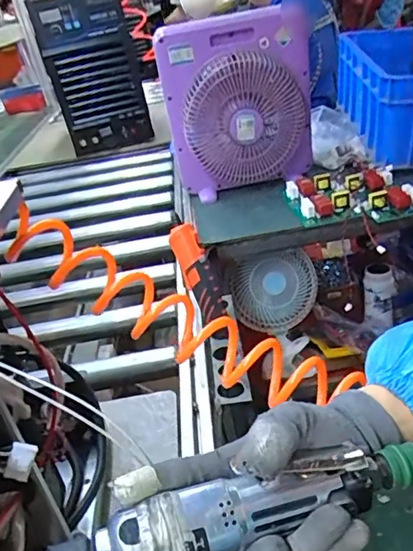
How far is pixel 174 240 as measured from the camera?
2.717ft

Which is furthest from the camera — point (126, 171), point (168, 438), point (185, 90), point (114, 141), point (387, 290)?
point (114, 141)

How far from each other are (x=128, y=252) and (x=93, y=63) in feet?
2.623

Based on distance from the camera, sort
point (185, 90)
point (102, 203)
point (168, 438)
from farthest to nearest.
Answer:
point (102, 203)
point (185, 90)
point (168, 438)

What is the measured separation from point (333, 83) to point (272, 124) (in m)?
0.809

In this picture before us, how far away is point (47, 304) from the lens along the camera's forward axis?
1.066 meters

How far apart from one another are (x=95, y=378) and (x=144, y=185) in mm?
828

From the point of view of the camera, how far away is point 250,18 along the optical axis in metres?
1.090

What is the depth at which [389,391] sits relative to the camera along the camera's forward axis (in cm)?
34.5

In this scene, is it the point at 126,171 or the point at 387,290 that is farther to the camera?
the point at 126,171

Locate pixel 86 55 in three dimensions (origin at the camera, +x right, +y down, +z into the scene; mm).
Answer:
(-354, -644, 1669)

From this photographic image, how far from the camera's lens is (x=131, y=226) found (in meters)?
1.320

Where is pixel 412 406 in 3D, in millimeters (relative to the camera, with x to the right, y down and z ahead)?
(139, 87, 335)

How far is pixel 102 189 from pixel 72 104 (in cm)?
36.2

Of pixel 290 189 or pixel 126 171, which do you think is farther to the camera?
pixel 126 171

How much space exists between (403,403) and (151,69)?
265.0cm

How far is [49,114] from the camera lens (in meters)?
2.420

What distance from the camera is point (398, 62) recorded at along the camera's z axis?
1.460 m

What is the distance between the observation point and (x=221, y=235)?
105.2 cm

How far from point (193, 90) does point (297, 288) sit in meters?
0.467

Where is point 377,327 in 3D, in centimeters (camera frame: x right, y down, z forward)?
(42.5, 12.8, 126.4)

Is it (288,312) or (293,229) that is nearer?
(293,229)

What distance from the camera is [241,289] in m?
1.179
